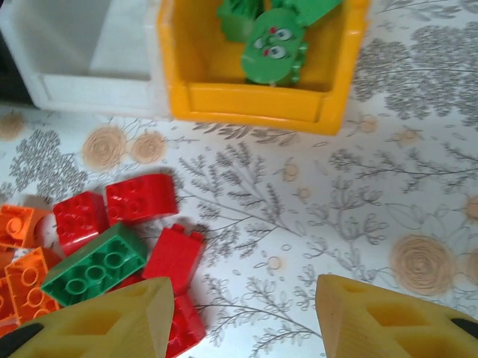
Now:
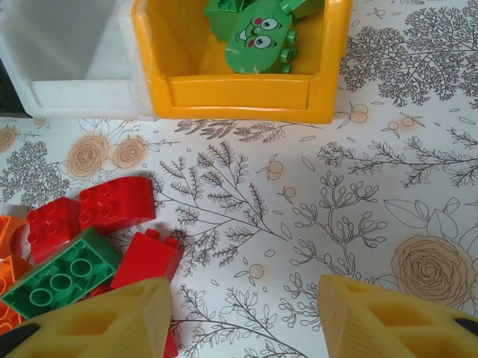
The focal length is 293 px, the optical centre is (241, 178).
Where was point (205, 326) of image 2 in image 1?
[229, 310]
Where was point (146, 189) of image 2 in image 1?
[167, 185]
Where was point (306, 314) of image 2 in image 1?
hidden
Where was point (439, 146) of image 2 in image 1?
[434, 158]
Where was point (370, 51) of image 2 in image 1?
[379, 64]
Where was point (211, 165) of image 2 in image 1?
[230, 164]
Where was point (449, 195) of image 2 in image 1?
[440, 201]
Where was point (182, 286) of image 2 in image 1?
[206, 275]
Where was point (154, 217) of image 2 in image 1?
[176, 212]
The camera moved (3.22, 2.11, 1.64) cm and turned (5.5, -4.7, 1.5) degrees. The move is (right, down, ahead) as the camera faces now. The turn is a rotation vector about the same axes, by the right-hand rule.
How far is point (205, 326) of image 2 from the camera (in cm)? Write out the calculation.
Match in image 1: (229, 310)
Lens distortion: small
Corrected for the turn = (229, 310) rotated by (-5.5, 4.7, -1.5) degrees = (257, 346)
Shift in x = 257 − 205 = 52 px
Pixels from centre = 257 − 241 = 16 px
Depth = (focal length × move right − pixels from centre × move ahead) ÷ shift = (293 × 3.22 − 16 × 1.64) ÷ 52 = (943.46 − 26.24) ÷ 52 = 917.22 ÷ 52 = 17.6 cm
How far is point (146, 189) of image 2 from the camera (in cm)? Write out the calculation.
Match in image 1: (167, 185)
Lens distortion: small
Corrected for the turn = (167, 185) rotated by (-5.5, 4.7, -1.5) degrees = (192, 215)
Shift in x = 192 − 146 = 46 px
Pixels from centre = 192 − 241 = -49 px
Depth = (focal length × move right − pixels from centre × move ahead) ÷ shift = (293 × 3.22 − (-49) × 1.64) ÷ 46 = (943.46 − (-80.36)) ÷ 46 = 1023.82 ÷ 46 = 22.3 cm
